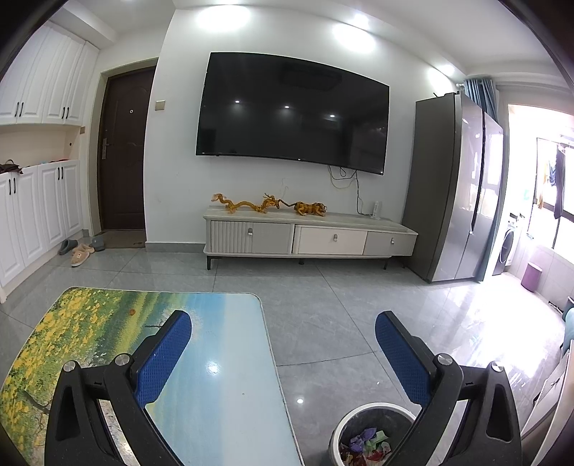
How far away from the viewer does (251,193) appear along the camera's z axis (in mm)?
1701

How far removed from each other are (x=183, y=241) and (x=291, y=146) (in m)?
1.199

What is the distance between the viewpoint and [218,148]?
4.848 feet

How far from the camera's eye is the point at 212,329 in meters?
0.409

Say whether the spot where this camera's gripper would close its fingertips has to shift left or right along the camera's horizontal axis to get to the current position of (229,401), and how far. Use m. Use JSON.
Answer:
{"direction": "left", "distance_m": 0.082}

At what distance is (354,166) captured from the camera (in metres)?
1.724

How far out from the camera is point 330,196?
1.845 metres

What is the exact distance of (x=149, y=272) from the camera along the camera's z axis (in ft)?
4.682

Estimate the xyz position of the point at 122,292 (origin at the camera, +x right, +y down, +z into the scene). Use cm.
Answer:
(-42.0, 11.2, 45.8)

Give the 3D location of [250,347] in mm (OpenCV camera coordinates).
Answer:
(-61, 181, 382)

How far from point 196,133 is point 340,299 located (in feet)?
5.320

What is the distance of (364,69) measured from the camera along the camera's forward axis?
1425 millimetres

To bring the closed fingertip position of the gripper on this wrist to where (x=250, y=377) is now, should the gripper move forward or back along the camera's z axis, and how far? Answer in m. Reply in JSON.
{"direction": "forward", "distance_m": 0.185}

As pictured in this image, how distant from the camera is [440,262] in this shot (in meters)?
1.584

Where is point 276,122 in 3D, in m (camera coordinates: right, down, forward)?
(-0.057, -0.974, 1.480)

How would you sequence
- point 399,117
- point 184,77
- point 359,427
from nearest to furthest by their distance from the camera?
1. point 359,427
2. point 184,77
3. point 399,117

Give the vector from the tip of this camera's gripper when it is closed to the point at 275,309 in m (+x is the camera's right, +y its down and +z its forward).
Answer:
(-0.047, 0.307, 1.122)

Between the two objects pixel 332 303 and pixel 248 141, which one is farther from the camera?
pixel 248 141

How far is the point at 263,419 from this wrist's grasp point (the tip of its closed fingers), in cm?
23.6

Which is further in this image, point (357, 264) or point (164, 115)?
point (357, 264)

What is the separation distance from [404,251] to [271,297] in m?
1.351

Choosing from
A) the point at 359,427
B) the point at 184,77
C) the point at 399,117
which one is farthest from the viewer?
the point at 399,117

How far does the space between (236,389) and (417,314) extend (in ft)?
4.602

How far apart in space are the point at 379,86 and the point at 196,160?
1721 millimetres

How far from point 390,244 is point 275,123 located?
4.607 ft

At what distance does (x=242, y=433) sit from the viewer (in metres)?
0.219
